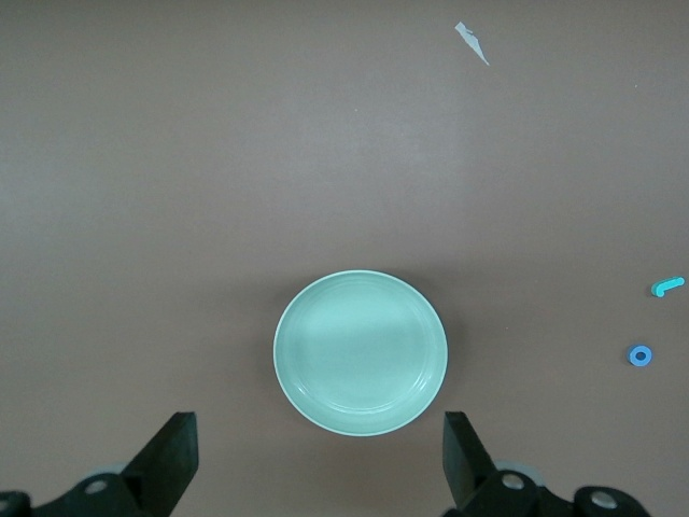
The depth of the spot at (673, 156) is 45.5 cm.
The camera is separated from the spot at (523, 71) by 45.0 cm.
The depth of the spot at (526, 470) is 50.7 cm.
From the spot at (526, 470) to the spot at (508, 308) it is 20.5 cm.
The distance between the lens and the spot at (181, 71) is 46.4 cm.
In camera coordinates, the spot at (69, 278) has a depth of 50.2 cm.
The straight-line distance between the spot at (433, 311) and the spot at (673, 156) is 31.5 cm.
